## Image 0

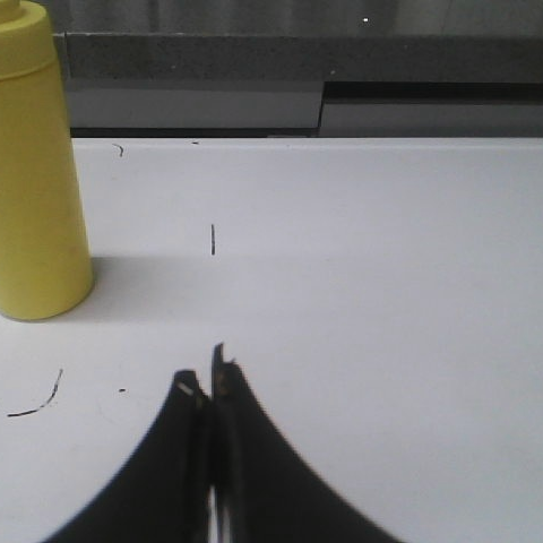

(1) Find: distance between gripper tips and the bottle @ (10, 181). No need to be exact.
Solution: 0.19 metres
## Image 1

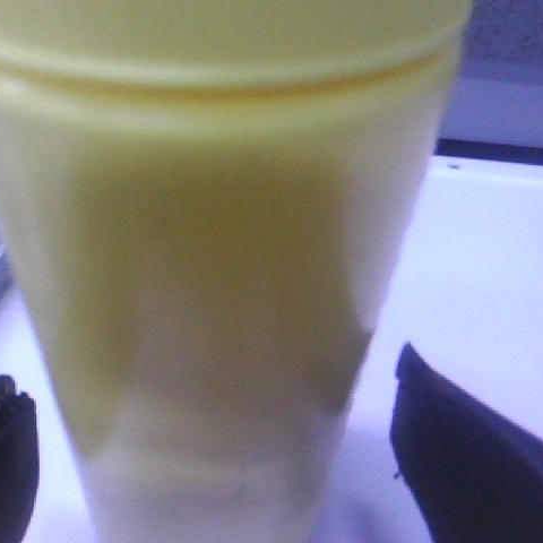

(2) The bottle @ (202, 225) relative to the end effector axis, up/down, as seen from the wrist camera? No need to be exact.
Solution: 0.04 metres up
